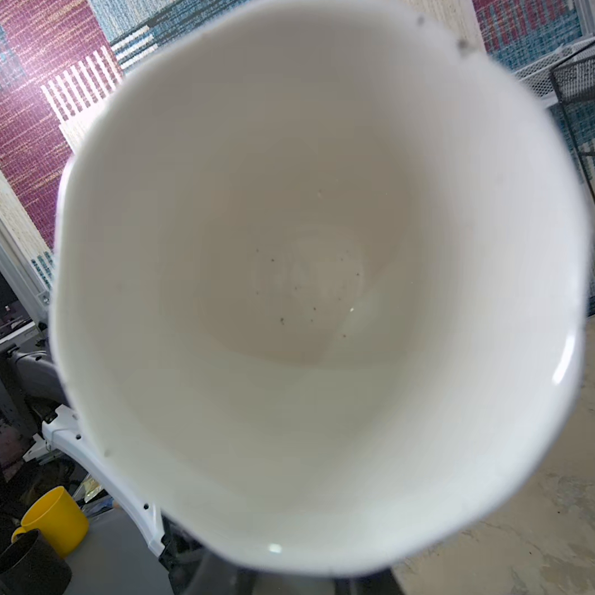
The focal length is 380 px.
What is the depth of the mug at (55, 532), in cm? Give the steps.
Actual size: about 11.5 cm
Edges: (30, 507), (73, 550)
Size in the image = sqrt((73 - 30)^2 + (550 - 507)^2) = 61 px
Depth = focal length * actual size / size in the image = 380 * 11.5 / 61 = 71.6 cm
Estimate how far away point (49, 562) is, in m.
0.64
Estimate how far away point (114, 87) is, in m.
0.62
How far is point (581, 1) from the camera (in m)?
0.57
